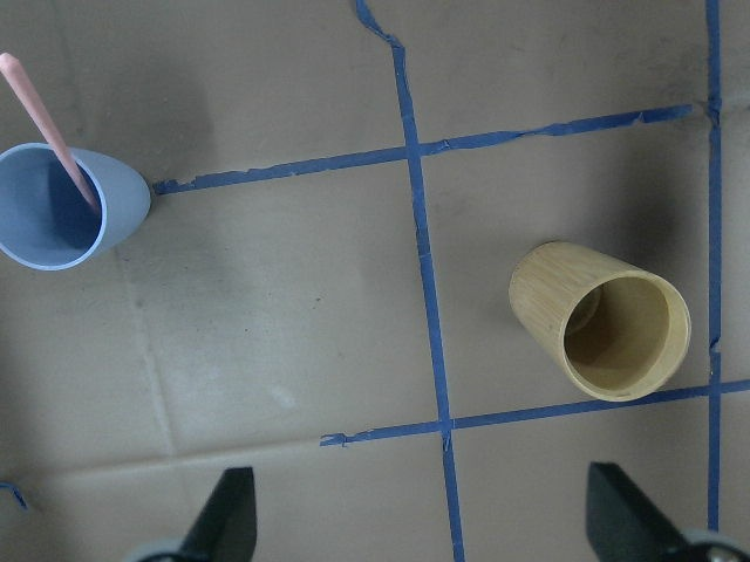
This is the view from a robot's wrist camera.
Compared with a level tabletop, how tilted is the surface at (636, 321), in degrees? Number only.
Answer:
85
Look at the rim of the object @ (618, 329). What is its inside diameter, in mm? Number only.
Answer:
76
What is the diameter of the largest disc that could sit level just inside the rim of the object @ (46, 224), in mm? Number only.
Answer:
74
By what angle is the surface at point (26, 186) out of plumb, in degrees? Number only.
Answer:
1
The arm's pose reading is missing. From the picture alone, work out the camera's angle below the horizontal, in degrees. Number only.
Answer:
77
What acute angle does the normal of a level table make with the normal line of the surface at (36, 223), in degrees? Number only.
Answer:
88
